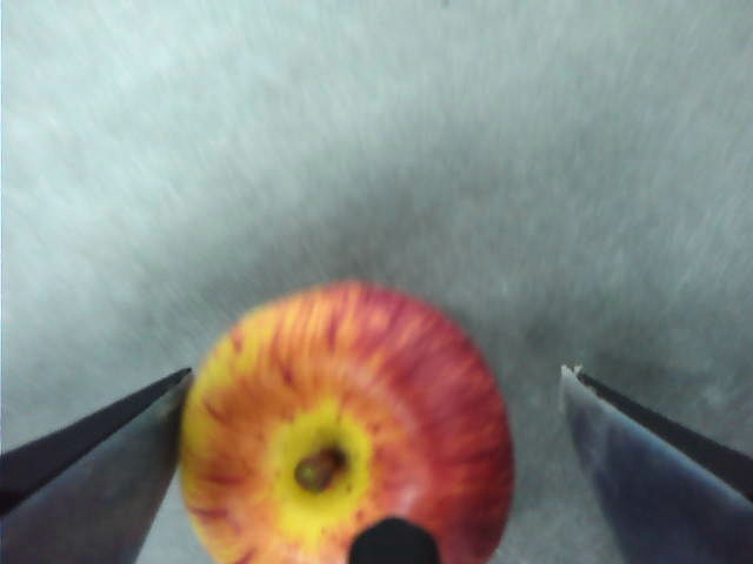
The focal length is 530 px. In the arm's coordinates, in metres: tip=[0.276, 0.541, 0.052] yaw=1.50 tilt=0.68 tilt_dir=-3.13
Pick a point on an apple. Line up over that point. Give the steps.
Apple: pixel (353, 435)
Where the gripper would land: (385, 382)
Error right in the picture ~ -0.004 m
Error up in the picture ~ -0.013 m
Picture right, in the arm's axes = (cos(yaw), sin(yaw)) = (cos(1.50), sin(1.50)) = (0.071, 0.997)
Picture up, in the arm's axes = (-sin(yaw), cos(yaw)) = (-0.997, 0.071)
Move = error right * picture right + error up * picture up = -0.004 * (0.071, 0.997) + (-0.013) * (-0.997, 0.071) = (0.013, -0.005) m
Goal = tip + move = (0.276, 0.541) + (0.013, -0.005) = (0.289, 0.536) m
Distance to move = sqrt(0.013**2 + (-0.005)**2) = 0.014 m
Lined up before the move (within 0.02 m)? 0.014 < 0.02, so yes
